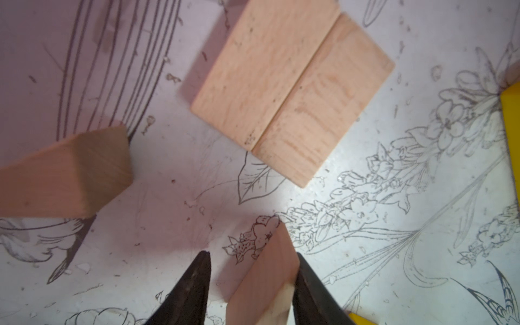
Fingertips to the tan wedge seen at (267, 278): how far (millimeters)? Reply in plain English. The separation between the fingertips and the tan wedge seen at (267, 278) measures 10 millimeters.
